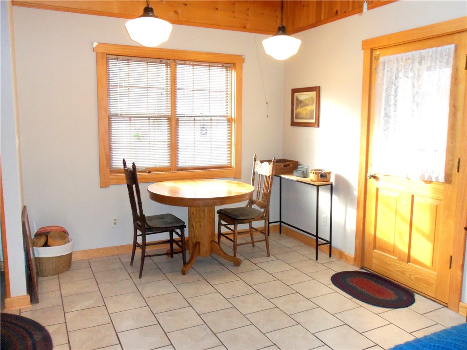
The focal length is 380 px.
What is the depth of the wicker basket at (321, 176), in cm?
415.9
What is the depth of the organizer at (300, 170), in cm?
448.9
